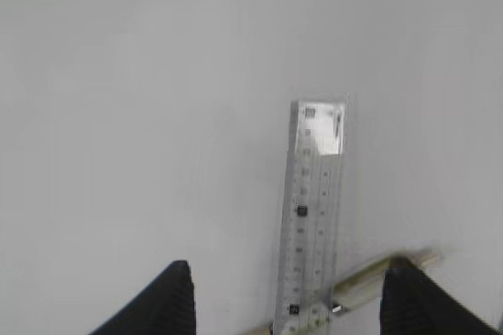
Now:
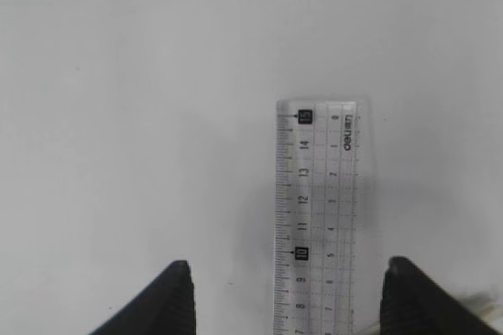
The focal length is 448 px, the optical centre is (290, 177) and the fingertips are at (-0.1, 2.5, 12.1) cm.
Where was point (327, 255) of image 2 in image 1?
[320, 213]
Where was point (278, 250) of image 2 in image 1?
[285, 209]
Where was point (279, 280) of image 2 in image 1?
[284, 231]
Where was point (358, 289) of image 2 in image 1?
[341, 239]
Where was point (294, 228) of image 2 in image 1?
[298, 192]
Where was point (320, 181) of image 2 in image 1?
[317, 159]
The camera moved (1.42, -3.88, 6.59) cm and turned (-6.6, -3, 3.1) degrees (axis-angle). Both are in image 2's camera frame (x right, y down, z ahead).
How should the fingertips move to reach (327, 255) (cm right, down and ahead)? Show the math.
Match in image 1: (320, 213)
Lens distortion: small
Without the rotation = (320, 213) rotated by (6.6, 3, -3.1) degrees = (344, 159)
Disparity in y = 159 - 255 = -96 px
Pixels from centre = 159 - 177 = -18 px
Depth = (focal length × move down - pixels from centre × move ahead) / disparity = (448 × (-3.88) - (-18) × 6.59) / (-96) = (-1738.24 - (-118.62)) / (-96) = -1619.62 / (-96) = 16.9 cm
Right of the camera = (x - centre x) × depth / focal length = (327 - 290) × 16.9 / 448 = 1.4 cm
Down from the camera = (y - centre y) × depth / focal length = (255 - 177) × 16.9 / 448 = 2.9 cm
From the fingertips = (right, down, depth) - fingertips = (1.4, 2.9, 16.9) - (-0.1, 2.5, 12.1) = (1.5, 0.4, 4.8) cm
Is that point where the fingertips would close? no
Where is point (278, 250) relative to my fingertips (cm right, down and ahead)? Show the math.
Match in image 1: (285, 209)
Lens distortion: small
Without the rotation = (285, 209) rotated by (6.6, 3, -3.1) degrees = (309, 157)
Disparity in y = 157 - 250 = -93 px
Pixels from centre = 157 - 177 = -20 px
Depth = (focal length × move down - pixels from centre × move ahead) / disparity = (448 × (-3.88) - (-20) × 6.59) / (-93) = (-1738.24 - (-131.8)) / (-93) = -1606.44 / (-93) = 17.3 cm
Right of the camera = (x - centre x) × depth / focal length = (278 - 290) × 17.3 / 448 = -0.5 cm
Down from the camera = (y - centre y) × depth / focal length = (250 - 177) × 17.3 / 448 = 2.8 cm
From the fingertips = (right, down, depth) - fingertips = (-0.5, 2.8, 17.3) - (-0.1, 2.5, 12.1) = (-0.4, 0.3, 5.2) cm
Is that point where the fingertips would close? no
